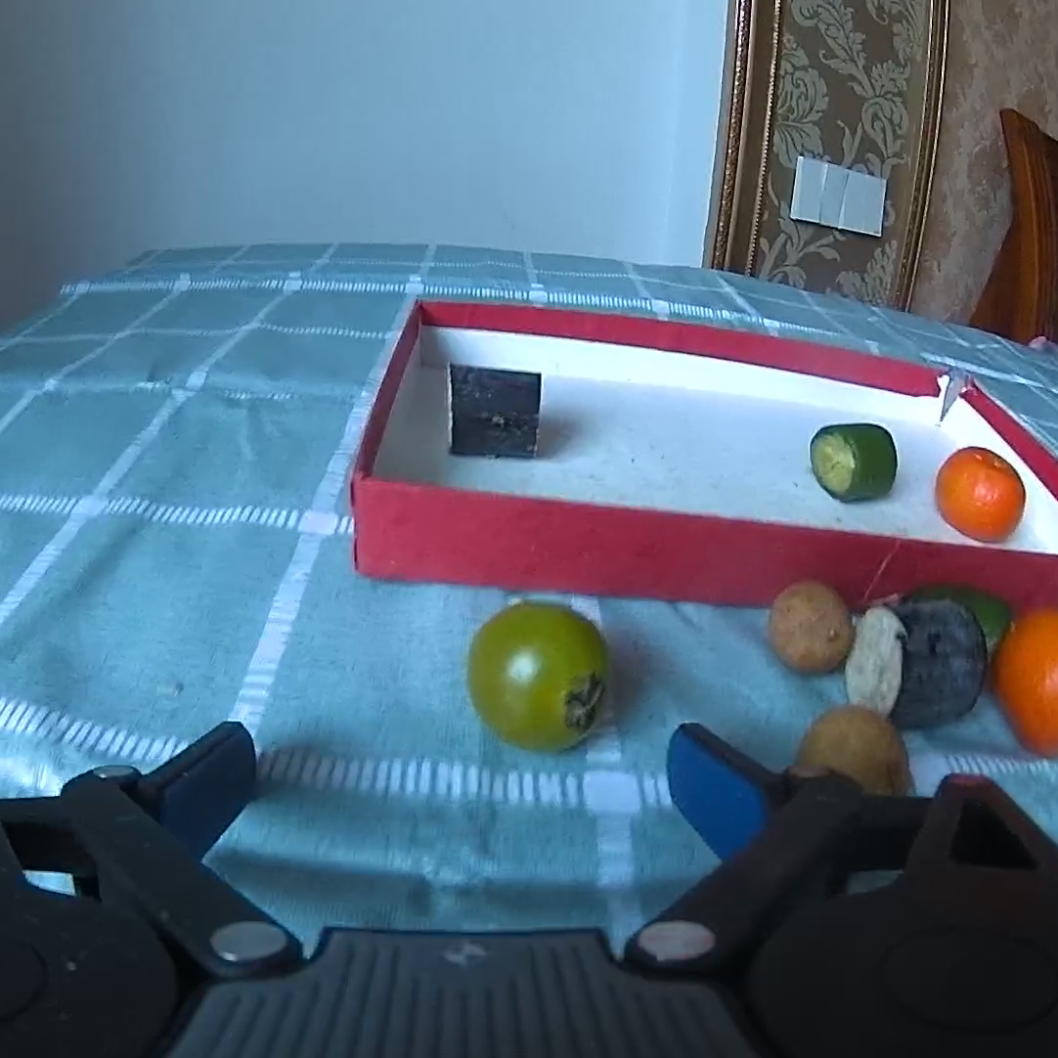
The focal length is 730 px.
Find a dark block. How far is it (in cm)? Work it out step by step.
Position in the image: (496, 413)
Edges: (450, 409), (539, 415)
Span in pixels = √((539 − 450)² + (415 − 409)²) = 89 px
True span ≈ 3.3 cm
Distance from the camera = focal length × true span / span in pixels = 730 × 3.3 / 89 = 27.1 cm
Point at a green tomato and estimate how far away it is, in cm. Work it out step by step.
Position in the image: (537, 677)
Edges: (525, 749), (548, 602)
Span in pixels = √((548 − 525)² + (749 − 602)²) = 149 px
True span ≈ 3.4 cm
Distance from the camera = focal length × true span / span in pixels = 730 × 3.4 / 149 = 16.7 cm
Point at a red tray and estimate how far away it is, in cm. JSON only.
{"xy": [584, 548], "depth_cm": 20.6}
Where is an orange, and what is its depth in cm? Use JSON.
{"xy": [980, 494], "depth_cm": 25.2}
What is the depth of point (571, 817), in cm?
15.5
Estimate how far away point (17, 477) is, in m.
0.264
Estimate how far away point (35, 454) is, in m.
0.280
